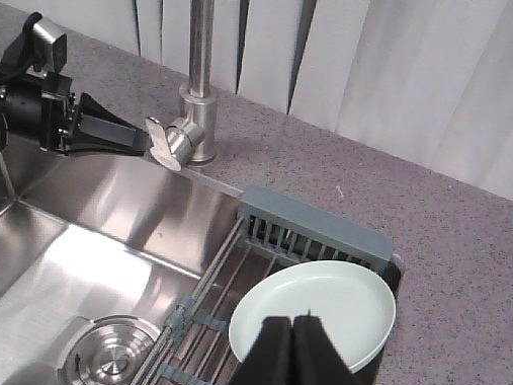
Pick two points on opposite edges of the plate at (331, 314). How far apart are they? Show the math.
Actual size ≈ 18.1 cm
Endpoints: (237, 306), (394, 320)
Size in pixels = √((394 - 237)² + (320 - 306)²) = 158 px
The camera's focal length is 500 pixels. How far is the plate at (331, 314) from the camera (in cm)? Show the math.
Distance = focal length · actual size / size in pixels = 500 · 18.1 / 158 = 57.3 cm
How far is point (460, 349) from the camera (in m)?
0.520
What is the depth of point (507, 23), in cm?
54.9
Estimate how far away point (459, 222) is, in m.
0.641
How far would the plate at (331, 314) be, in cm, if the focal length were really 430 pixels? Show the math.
Distance = focal length · actual size / size in pixels = 430 · 18.1 / 158 = 49.3 cm
